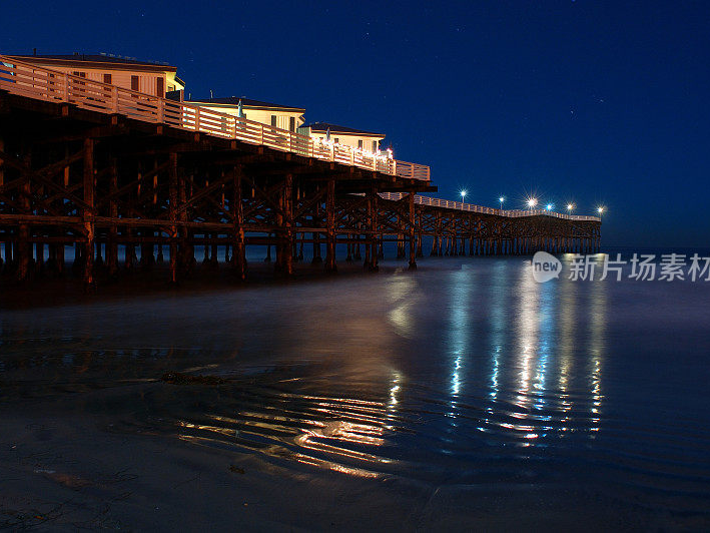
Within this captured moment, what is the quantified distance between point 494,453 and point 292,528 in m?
1.82

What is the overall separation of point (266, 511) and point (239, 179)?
19171mm

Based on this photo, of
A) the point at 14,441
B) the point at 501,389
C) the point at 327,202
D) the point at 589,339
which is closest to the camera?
the point at 14,441

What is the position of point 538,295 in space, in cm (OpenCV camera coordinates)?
(673, 105, 1939)

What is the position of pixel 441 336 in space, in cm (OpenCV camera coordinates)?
(167, 135, 1022)

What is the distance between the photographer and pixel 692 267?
41733 mm

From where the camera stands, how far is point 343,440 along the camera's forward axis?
4.25 m

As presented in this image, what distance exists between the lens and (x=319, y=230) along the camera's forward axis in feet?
85.4

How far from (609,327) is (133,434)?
34.1 feet

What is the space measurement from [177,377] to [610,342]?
7.64 m

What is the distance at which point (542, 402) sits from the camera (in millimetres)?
5615

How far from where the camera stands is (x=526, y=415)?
5110 millimetres

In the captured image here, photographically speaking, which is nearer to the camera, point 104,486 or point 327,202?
point 104,486

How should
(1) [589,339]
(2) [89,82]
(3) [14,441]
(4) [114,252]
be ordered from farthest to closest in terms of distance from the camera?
1. (4) [114,252]
2. (2) [89,82]
3. (1) [589,339]
4. (3) [14,441]

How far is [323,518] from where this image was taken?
3066 millimetres

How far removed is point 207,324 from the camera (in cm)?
1102

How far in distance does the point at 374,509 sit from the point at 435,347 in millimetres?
5973

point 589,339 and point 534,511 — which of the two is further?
point 589,339

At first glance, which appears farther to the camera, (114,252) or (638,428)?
(114,252)

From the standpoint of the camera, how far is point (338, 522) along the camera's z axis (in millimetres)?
3037

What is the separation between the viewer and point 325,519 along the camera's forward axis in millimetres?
3060

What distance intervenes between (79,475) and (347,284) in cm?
1859

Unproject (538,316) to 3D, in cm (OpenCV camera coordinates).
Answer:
(472, 128, 1361)
